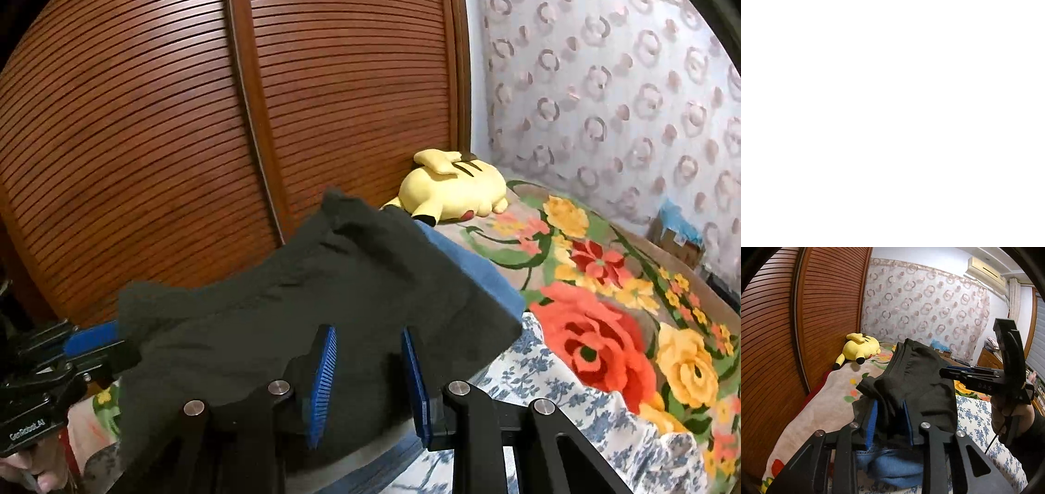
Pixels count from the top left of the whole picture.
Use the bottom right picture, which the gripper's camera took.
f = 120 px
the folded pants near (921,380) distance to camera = 21 centimeters
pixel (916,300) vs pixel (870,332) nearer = pixel (916,300)
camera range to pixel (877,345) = 106 centimeters
